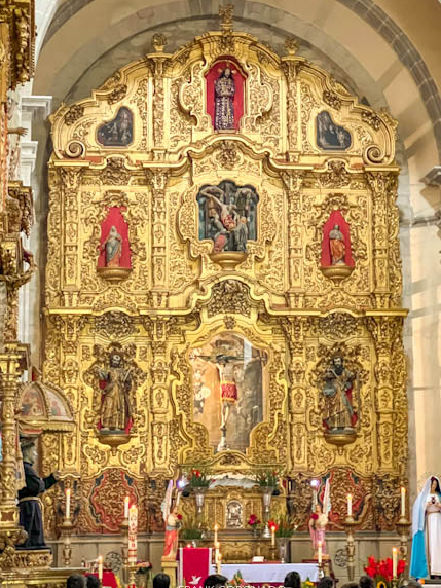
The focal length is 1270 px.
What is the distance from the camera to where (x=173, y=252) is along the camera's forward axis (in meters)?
20.6

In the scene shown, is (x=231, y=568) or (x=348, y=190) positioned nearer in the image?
(x=231, y=568)

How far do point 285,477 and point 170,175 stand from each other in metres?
5.21

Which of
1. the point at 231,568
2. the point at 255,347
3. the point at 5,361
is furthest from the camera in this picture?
the point at 255,347

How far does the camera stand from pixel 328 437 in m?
20.2

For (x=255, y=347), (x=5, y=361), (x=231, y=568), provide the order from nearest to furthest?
(x=5, y=361) < (x=231, y=568) < (x=255, y=347)

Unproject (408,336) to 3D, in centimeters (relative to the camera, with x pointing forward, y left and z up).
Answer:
(2119, -314, -71)

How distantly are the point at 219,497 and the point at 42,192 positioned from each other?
5755 millimetres

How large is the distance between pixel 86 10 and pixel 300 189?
4.70 m

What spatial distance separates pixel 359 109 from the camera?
835 inches

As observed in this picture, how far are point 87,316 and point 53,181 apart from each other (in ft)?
7.49

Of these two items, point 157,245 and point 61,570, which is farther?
point 157,245

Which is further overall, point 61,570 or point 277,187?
point 277,187

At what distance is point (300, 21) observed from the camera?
864 inches

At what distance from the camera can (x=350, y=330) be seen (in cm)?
2064

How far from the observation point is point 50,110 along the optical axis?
19736mm

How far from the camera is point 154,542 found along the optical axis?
19615 millimetres

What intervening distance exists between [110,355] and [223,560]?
12.1 ft

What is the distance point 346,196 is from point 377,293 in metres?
1.73

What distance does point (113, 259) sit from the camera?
20261 millimetres

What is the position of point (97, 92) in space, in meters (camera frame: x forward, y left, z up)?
(20.77, 2.02, 3.31)

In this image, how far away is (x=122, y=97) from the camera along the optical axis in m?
20.9

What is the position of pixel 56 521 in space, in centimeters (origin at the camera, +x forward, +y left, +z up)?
(1926, 248, -343)
